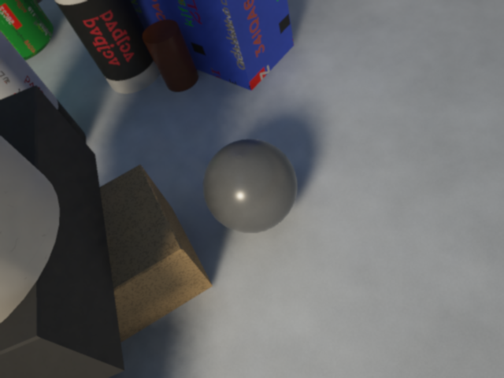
Q: Is it the ball or the cylinder that's farther from the camera? Use a full sentence.
A: Of the two, the ball and the cylinder, the farther is the cylinder.
Q: I need the width of the ball. No need to be exact. Use a full sentence.
A: The true width of the ball is 5 centimetres.
Q: Estimate the cylinder's real width, not how big it looks in the image. No need to be exact. Use a full sentence.
A: Edge to edge, the cylinder spans 3 centimetres.
